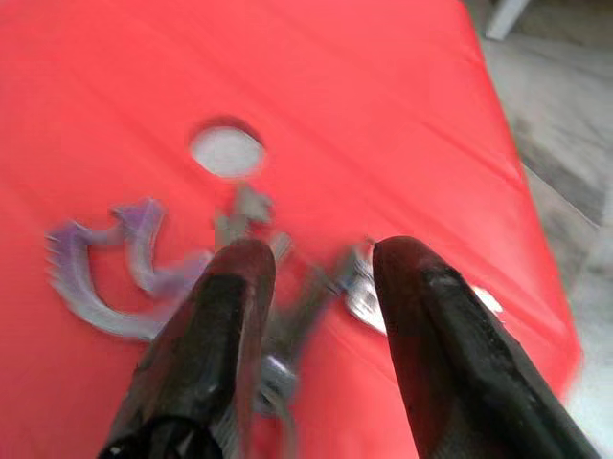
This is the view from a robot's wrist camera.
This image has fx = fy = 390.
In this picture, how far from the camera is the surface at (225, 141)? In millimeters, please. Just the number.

157

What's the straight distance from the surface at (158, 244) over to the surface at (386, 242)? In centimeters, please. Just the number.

7.7

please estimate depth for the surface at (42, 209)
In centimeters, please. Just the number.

13.4

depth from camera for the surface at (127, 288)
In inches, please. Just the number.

5.0

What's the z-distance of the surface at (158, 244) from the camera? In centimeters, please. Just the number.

13.2

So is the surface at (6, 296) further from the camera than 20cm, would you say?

No.

